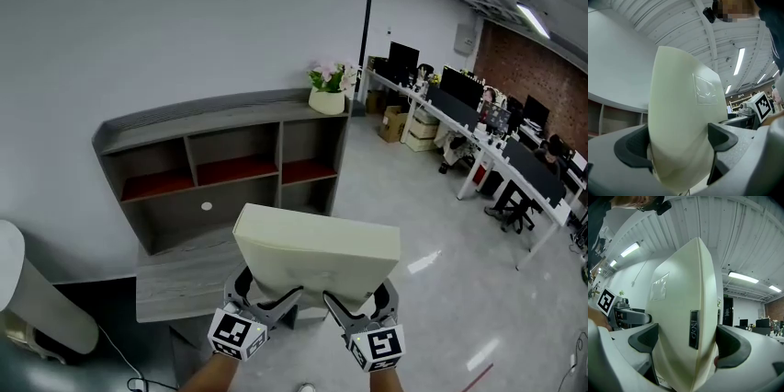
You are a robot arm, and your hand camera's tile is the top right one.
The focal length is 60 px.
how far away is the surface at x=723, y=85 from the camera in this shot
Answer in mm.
3514
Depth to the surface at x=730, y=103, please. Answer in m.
4.070
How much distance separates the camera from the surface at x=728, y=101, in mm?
4357
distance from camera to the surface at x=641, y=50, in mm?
630
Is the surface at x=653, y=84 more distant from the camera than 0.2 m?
no
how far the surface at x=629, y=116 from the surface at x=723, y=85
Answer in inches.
177.4
